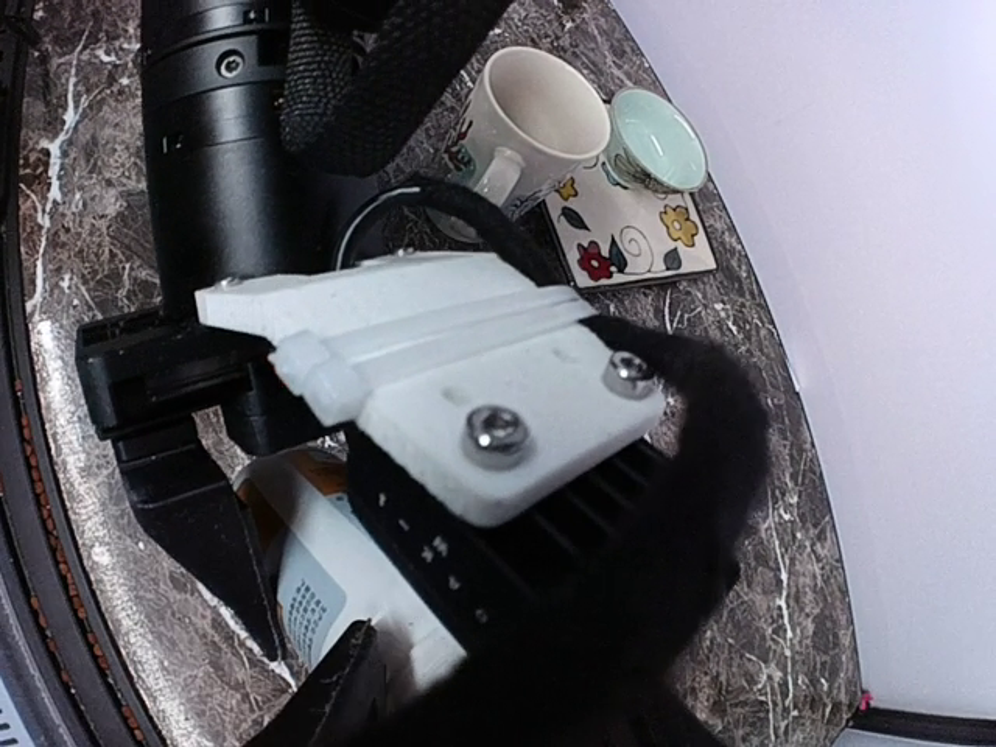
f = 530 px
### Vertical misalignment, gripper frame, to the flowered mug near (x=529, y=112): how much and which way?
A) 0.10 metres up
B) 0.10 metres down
A) 0.10 metres up

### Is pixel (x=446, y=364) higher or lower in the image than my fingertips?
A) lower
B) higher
B) higher

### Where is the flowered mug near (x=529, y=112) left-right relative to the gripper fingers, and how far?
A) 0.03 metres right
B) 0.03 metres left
A) 0.03 metres right

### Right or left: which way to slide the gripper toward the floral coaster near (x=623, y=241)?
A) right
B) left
A) right

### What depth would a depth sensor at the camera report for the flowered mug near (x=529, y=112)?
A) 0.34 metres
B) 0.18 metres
A) 0.34 metres

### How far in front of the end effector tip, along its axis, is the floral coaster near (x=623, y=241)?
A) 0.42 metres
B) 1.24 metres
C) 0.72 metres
A) 0.42 metres

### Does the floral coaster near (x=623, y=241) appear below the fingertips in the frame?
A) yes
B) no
B) no

